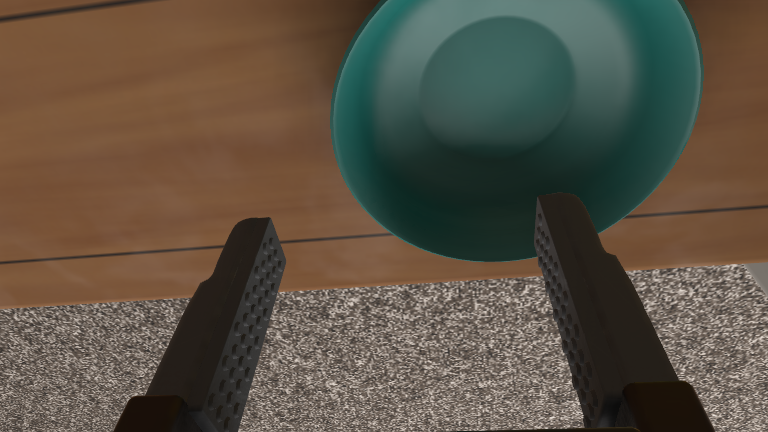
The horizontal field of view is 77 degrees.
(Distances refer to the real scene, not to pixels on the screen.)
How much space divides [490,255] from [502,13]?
108mm

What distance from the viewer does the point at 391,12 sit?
6.92 inches

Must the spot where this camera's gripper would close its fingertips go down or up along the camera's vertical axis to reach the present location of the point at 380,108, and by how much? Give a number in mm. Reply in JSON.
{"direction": "up", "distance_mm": 52}

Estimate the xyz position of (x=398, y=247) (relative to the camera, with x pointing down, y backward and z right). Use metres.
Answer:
(0.019, -0.290, 0.009)

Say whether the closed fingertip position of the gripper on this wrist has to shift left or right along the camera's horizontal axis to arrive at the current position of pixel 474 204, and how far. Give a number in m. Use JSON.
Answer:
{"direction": "right", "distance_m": 0.041}

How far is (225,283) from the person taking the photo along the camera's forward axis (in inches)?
4.33

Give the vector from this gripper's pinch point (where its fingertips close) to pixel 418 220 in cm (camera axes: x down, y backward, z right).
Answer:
(-0.1, -10.4, 1.1)

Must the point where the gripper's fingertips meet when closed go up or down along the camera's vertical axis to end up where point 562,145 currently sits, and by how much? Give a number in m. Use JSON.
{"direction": "up", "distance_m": 0.037}

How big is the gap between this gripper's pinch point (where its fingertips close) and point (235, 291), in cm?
4.6

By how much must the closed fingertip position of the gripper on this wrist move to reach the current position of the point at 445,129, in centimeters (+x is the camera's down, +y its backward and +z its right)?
(-4.5, -10.1, 2.4)

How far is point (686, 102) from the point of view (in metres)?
0.182

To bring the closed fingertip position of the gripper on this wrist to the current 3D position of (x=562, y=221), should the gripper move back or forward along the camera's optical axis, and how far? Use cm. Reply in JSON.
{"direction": "back", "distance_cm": 1.9}

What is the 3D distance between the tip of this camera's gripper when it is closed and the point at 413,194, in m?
0.110

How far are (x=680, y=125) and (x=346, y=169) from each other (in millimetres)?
133

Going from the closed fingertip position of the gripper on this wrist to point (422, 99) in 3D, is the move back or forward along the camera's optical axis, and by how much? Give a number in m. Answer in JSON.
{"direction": "forward", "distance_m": 0.092}

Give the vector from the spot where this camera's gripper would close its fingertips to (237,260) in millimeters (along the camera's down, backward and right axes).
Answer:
(7, 15, -40)

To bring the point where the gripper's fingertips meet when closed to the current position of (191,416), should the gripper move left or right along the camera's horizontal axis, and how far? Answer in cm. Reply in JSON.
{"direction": "left", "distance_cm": 4.0}

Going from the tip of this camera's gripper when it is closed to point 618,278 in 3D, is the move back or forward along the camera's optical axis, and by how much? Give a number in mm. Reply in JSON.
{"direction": "back", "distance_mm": 35}

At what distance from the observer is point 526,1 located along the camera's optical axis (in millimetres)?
191

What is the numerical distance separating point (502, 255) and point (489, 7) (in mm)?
110
